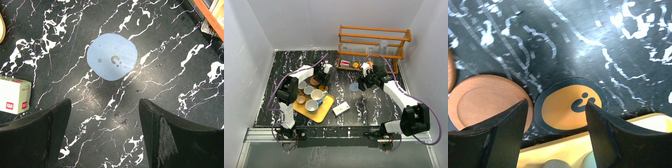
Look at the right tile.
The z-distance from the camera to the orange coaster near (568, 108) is 16.9 cm.
